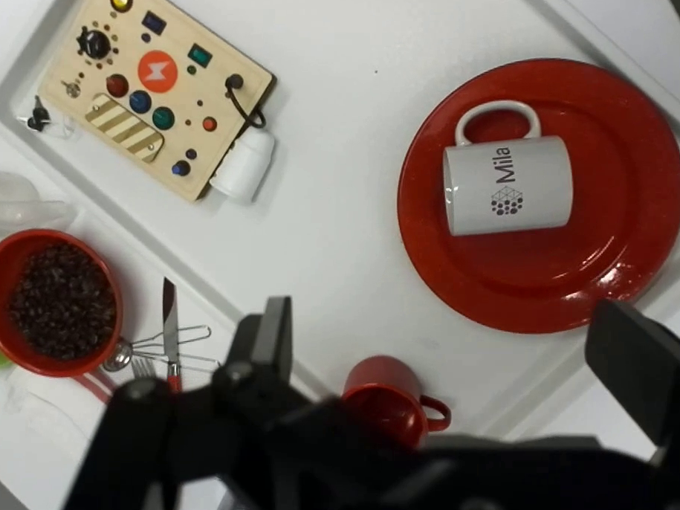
In this image, the depth of the cup at <384, 379> is roughly 51.1 cm.
The range from the camera to the point at <658, 346> is 13.1 cm.
From where the picture was taken, the point at <356, 151> is about 54.6 cm away.
Of the two, the point at <283, 345> and the point at <15, 410>, the one nearest the camera is the point at <283, 345>.
The photo places the point at <84, 210> at a depth of 60.0 cm.
distance from the point at <658, 346> to the cup at <384, 379> is roughly 39.3 cm
The camera sees the point at <204, 352> at a depth of 60.7 cm.
